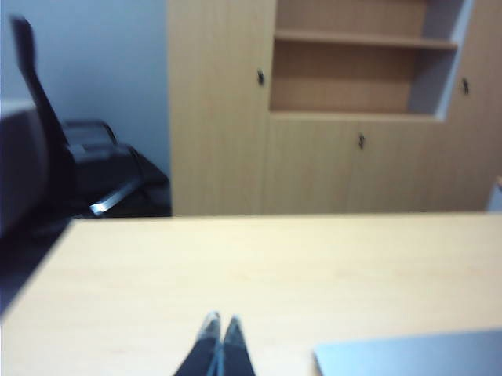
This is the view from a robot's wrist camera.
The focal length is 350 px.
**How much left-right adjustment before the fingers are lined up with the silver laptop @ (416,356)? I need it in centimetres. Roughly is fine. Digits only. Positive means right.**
+19

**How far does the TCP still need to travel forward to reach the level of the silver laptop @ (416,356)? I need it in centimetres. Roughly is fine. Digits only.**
20

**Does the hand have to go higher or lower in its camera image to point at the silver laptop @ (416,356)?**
down

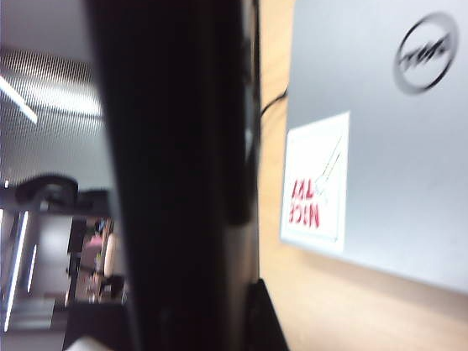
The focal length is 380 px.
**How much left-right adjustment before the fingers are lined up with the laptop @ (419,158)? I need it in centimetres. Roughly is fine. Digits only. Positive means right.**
+8

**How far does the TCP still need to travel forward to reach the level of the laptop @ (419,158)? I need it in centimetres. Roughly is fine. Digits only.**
10

